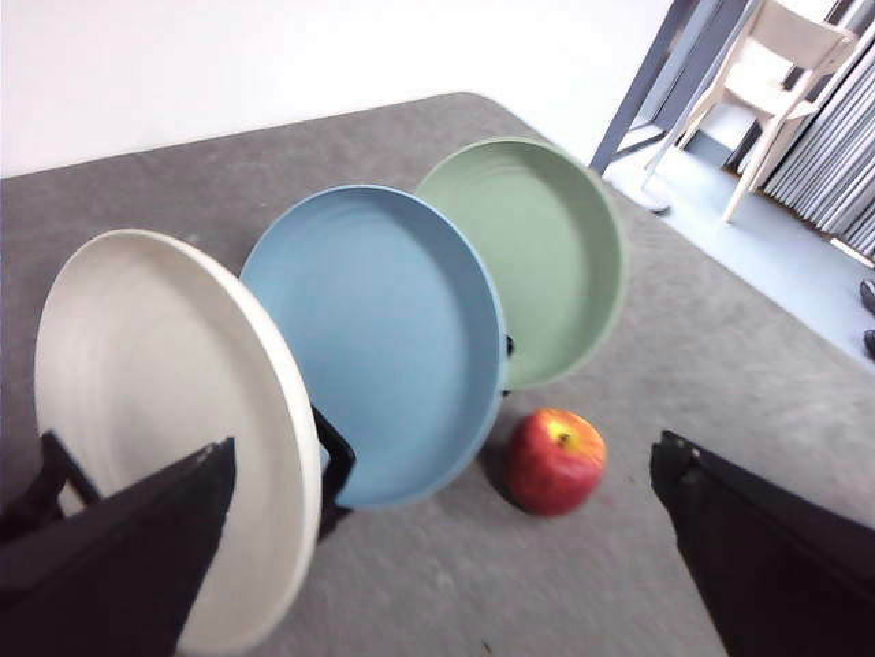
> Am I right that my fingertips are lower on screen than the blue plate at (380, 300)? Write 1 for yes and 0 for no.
1.
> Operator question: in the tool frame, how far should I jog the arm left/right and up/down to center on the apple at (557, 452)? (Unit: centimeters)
The gripper should go 7.7 cm right and 16.2 cm down.
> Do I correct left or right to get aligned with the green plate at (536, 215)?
Right.
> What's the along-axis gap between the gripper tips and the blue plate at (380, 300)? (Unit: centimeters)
It's 27.1 cm.
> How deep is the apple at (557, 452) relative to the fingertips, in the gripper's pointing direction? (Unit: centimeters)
26.3 cm in the pointing direction.
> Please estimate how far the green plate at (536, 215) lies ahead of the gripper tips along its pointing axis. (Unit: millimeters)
The green plate at (536, 215): 381 mm.
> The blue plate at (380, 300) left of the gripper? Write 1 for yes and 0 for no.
1
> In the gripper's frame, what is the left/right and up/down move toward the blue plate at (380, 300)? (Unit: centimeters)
You'd move 4.4 cm left and 5.2 cm down.
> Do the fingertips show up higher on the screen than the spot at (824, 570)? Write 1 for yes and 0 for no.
1.
